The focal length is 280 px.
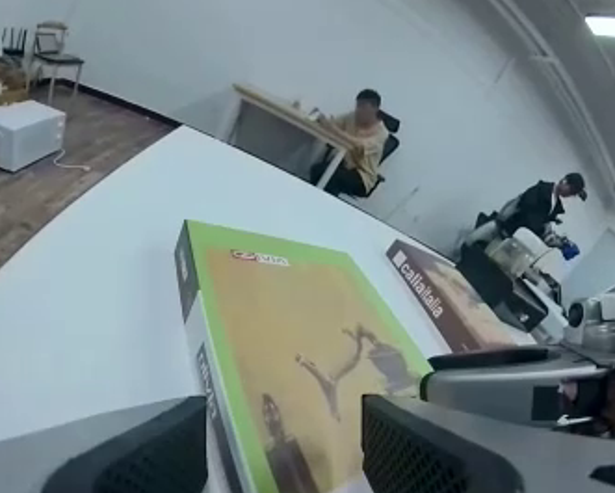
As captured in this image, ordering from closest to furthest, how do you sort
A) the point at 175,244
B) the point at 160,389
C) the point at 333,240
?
the point at 160,389 → the point at 175,244 → the point at 333,240

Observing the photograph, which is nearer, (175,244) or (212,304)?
(212,304)

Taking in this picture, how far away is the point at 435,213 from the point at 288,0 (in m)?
3.08

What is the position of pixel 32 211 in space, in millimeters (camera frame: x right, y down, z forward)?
(-1257, -181, 952)

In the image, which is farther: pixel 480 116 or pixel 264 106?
pixel 480 116

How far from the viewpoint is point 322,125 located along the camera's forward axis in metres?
2.15

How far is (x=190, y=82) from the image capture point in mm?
2532

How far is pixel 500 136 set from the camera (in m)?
3.18

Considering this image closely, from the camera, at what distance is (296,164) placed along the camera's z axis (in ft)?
10.43

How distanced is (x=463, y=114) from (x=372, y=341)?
375.3 centimetres

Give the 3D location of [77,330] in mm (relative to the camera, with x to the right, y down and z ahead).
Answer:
(-116, 42, 112)

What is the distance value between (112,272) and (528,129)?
4598 millimetres

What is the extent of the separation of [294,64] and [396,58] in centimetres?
108.3

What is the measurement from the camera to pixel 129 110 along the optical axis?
8.196ft

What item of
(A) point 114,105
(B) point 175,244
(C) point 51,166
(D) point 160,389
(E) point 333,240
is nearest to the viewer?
(D) point 160,389

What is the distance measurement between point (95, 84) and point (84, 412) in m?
3.60

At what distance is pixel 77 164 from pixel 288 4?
93.96 inches

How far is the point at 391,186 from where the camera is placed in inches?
135.84

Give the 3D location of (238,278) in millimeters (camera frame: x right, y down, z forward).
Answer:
(-41, 19, 162)

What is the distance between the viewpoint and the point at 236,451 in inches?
3.44

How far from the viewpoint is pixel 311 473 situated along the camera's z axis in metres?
0.09

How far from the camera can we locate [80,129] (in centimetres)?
173.0

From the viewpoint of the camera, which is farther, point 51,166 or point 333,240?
point 51,166
